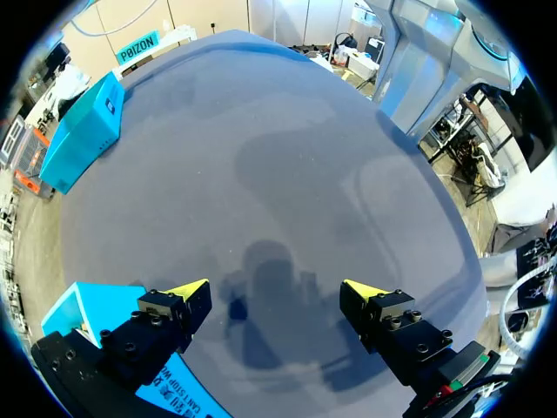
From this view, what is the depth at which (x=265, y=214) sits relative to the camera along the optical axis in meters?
0.275

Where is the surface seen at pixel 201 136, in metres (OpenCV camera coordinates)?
(-0.152, -0.154, 0.325)

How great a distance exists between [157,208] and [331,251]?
29.5 cm

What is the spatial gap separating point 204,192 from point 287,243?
156 mm

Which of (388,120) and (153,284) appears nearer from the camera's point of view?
(153,284)

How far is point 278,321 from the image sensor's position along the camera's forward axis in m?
0.225

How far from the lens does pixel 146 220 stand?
26.7 cm

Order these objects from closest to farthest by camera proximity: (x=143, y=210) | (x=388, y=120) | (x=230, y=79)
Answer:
(x=143, y=210)
(x=388, y=120)
(x=230, y=79)

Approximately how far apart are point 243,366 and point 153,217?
11.12 inches

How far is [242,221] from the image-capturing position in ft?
0.888

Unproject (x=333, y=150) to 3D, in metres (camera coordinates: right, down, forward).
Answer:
(0.105, -0.117, 0.318)

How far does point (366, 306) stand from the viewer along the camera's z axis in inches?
2.84

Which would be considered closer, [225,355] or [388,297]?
[388,297]

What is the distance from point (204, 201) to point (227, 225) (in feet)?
0.190

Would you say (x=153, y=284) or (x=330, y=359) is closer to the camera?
(x=330, y=359)

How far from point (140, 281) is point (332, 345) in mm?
323

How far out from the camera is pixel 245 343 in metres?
0.212

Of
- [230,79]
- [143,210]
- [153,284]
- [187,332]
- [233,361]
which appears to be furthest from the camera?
[230,79]

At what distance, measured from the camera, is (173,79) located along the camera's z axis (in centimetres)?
41.9

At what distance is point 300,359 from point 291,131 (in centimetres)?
39.2

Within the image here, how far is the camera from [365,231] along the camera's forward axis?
0.882 ft

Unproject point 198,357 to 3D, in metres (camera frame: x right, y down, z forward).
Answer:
(-0.120, 0.221, 0.198)

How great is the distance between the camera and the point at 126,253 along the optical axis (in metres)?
0.245
